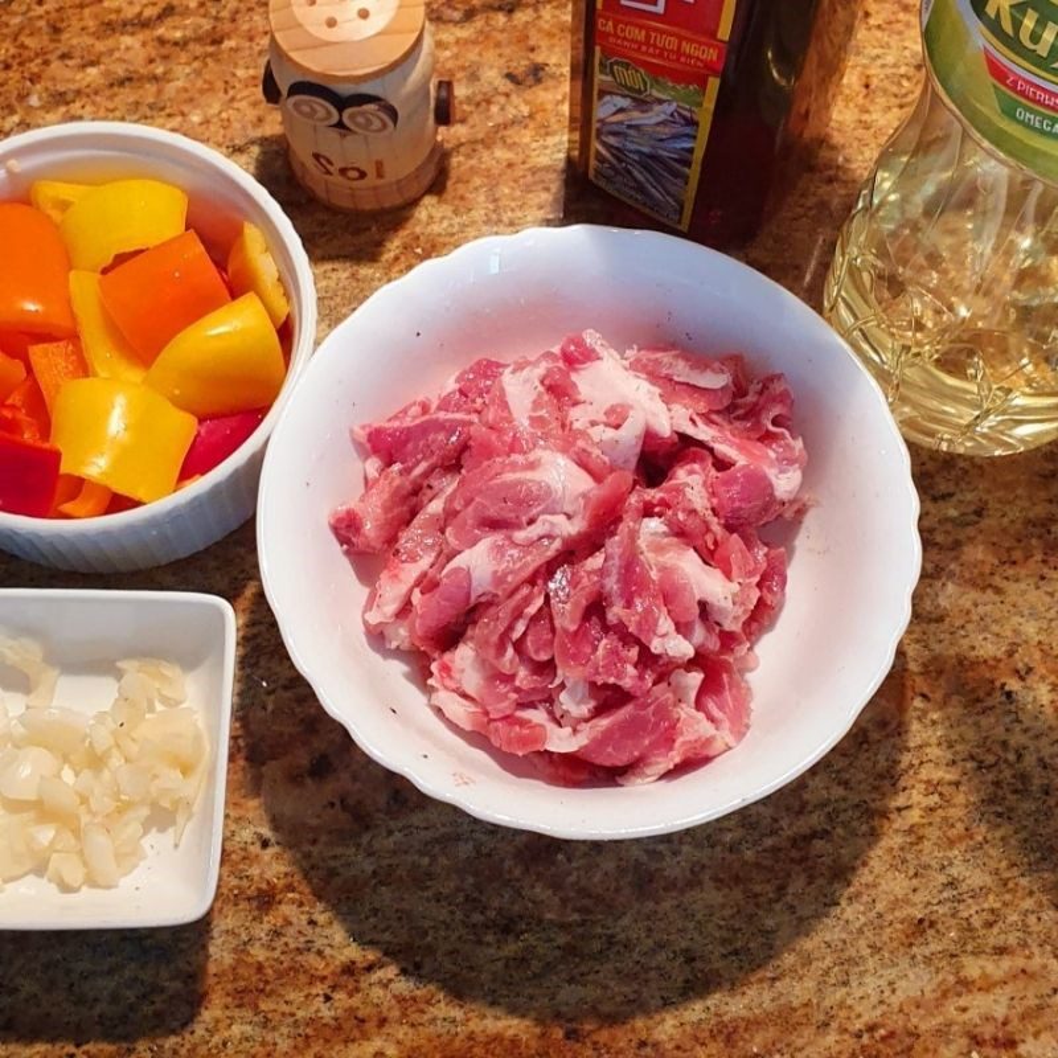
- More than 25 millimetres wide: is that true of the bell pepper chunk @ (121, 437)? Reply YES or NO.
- YES
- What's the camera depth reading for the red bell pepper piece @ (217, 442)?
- The photo places the red bell pepper piece @ (217, 442) at a depth of 598 millimetres.
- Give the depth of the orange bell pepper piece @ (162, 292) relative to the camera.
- Measured from the camera, the orange bell pepper piece @ (162, 292) is 591 millimetres away.
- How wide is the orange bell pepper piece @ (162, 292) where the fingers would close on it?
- From the image, the width of the orange bell pepper piece @ (162, 292) is estimated at 36 millimetres.
